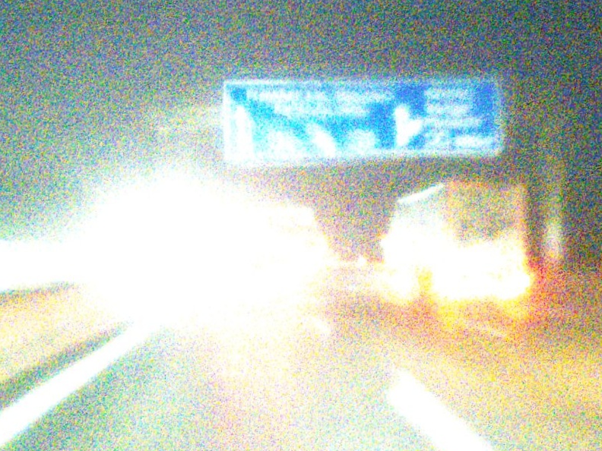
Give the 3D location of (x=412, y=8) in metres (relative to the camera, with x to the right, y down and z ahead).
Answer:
(5.18, -9.67, 57.70)

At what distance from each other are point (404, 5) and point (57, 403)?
4630 centimetres

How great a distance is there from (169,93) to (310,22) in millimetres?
7312

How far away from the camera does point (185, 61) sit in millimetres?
57355

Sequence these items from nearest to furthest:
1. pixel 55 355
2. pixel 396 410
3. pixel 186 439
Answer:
pixel 186 439
pixel 396 410
pixel 55 355

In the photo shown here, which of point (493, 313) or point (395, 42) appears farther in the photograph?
point (395, 42)

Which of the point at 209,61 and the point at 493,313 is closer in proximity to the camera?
the point at 493,313

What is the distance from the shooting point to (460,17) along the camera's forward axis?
58.0 meters

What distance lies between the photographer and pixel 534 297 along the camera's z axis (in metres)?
39.3

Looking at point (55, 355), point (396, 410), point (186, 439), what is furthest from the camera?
point (55, 355)

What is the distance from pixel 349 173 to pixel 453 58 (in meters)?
7.09

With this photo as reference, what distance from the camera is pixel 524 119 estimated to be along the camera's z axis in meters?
58.7

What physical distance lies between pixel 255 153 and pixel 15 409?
45.9 metres

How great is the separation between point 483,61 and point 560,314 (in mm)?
21791

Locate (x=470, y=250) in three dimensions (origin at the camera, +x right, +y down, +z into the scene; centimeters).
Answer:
(536, 74, 3907)

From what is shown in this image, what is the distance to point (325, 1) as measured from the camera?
189 feet

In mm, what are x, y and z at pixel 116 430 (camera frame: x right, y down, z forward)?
(-1692, 1789, 11207)

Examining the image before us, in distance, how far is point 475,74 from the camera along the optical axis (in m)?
58.4

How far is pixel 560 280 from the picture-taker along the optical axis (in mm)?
39089

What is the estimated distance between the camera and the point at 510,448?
10.2 metres

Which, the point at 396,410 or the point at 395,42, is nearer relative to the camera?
the point at 396,410

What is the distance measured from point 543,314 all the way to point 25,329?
949 inches

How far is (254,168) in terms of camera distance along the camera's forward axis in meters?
57.9
